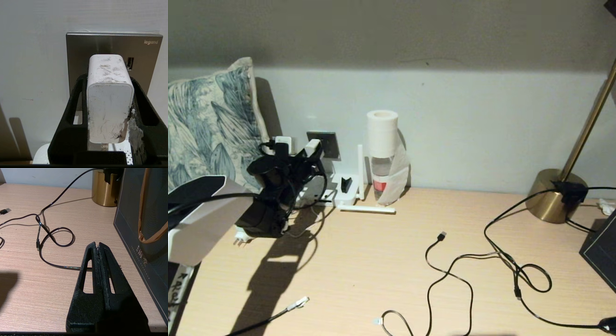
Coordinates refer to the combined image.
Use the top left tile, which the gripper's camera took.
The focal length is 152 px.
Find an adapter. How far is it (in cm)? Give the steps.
Location: (109, 100)
Edges: (86, 99), (133, 99)
Span in the image = 133 - 86 = 47 px
True span ≈ 3.0 cm
Depth = focal length · true span / span in the image = 152 · 3.0 / 47 = 9.7 cm
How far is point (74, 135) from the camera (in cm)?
7.4
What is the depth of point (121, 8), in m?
0.13
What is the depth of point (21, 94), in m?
0.17
